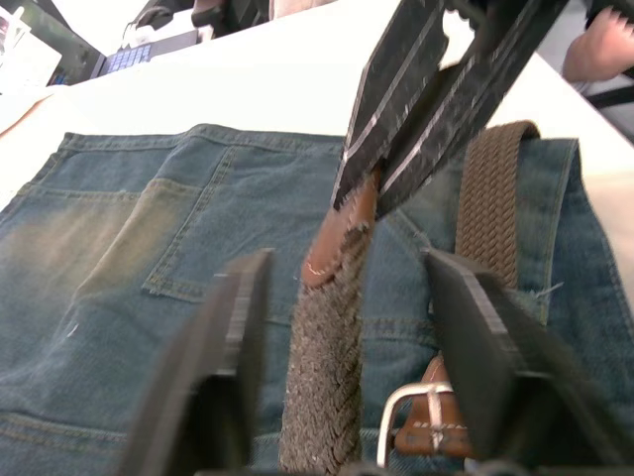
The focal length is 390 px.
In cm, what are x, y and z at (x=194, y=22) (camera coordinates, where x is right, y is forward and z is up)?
(-27.3, 85.7, 47.4)

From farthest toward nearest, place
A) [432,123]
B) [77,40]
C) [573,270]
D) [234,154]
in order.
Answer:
[77,40] > [234,154] > [573,270] > [432,123]

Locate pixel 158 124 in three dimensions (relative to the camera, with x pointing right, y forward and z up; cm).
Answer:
(-16.4, 40.0, 11.5)

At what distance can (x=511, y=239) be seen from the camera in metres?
0.19

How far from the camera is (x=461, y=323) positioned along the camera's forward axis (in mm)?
76

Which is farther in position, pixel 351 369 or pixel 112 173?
pixel 112 173

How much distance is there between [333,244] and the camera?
0.329ft

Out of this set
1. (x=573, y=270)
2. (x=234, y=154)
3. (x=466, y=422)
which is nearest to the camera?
(x=466, y=422)

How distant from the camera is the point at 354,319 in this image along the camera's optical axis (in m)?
0.10

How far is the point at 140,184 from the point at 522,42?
1.045 feet

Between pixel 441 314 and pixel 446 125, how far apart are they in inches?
1.86

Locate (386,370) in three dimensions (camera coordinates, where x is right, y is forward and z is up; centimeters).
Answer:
(3.4, 19.0, -6.6)

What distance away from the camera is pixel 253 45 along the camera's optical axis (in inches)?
18.11

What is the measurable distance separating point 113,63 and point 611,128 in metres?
0.99

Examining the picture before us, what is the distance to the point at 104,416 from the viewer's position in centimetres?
20.7

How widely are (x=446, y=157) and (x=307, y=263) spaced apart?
0.151ft

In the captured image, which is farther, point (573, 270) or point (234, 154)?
point (234, 154)

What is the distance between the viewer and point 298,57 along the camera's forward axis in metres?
0.41

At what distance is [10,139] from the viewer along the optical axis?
1.517 feet

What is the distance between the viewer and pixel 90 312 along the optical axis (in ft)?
0.81

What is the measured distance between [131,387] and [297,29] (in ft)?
1.36

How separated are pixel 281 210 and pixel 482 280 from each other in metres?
0.22

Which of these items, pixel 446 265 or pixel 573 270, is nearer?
pixel 446 265
